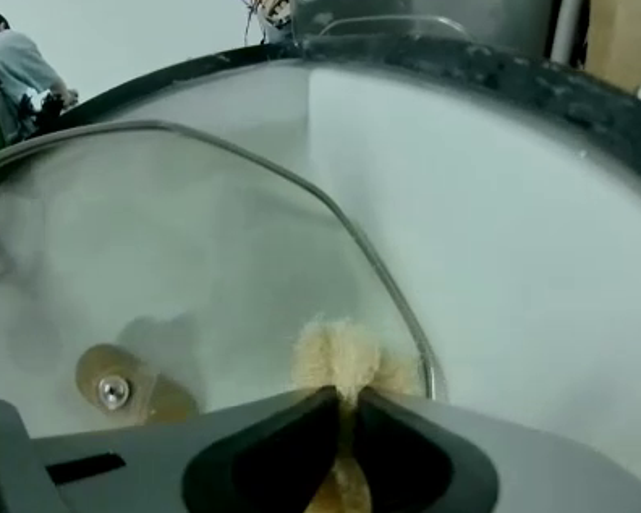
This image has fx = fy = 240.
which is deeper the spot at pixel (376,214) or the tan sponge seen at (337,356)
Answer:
The spot at pixel (376,214).
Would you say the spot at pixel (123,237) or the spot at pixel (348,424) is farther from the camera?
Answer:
The spot at pixel (123,237).
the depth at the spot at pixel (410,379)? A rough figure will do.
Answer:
10cm.
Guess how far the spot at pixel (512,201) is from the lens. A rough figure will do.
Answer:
7cm.
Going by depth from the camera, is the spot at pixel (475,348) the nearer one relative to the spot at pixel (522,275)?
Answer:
No.
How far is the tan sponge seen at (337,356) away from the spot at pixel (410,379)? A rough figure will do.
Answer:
4cm.
